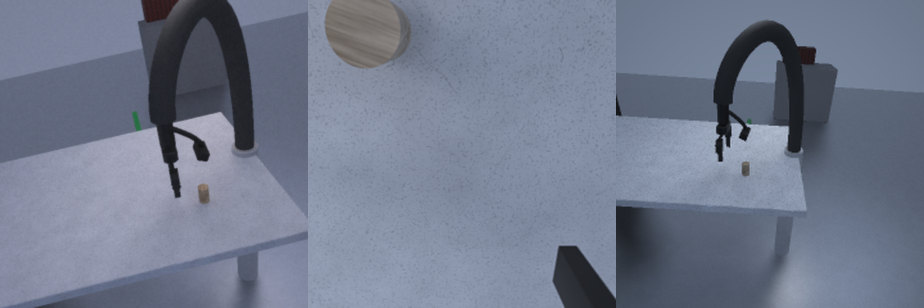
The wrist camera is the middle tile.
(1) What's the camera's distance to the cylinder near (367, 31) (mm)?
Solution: 118 millimetres.
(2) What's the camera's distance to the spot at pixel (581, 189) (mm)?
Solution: 209 millimetres.
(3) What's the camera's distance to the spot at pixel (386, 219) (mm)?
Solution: 208 millimetres.
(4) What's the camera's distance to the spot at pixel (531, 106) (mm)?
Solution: 186 millimetres.
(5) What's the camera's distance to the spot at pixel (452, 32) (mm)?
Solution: 168 millimetres.
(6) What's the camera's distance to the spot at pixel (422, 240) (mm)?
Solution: 217 millimetres.
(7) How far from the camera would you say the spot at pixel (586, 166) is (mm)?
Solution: 203 millimetres.
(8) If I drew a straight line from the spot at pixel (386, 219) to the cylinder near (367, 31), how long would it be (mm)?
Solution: 132 millimetres.
